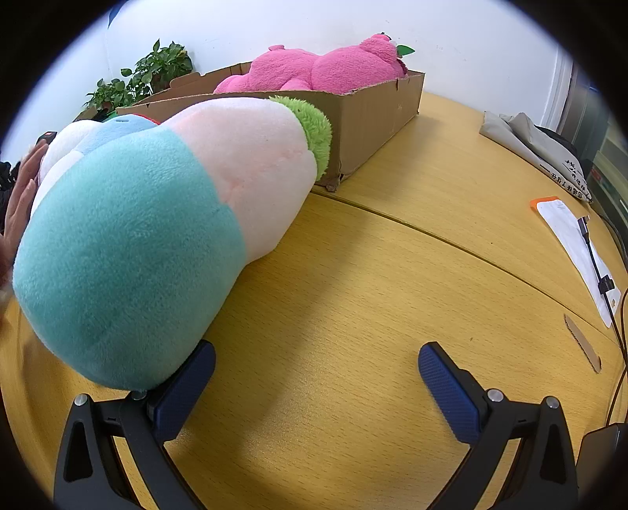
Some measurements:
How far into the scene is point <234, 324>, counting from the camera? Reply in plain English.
Point <234, 324> appears at a camera distance of 0.131 metres.

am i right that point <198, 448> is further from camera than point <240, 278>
No

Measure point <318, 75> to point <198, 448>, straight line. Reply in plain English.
A string stretched from point <318, 75> to point <198, 448> would measure 0.370 metres.

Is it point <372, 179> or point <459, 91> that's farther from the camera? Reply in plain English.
Checking point <372, 179> against point <459, 91>, the farther from the camera turns out to be point <459, 91>.

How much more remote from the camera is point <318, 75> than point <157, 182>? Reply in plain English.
Relative to point <157, 182>, point <318, 75> is further back by 0.175 metres.

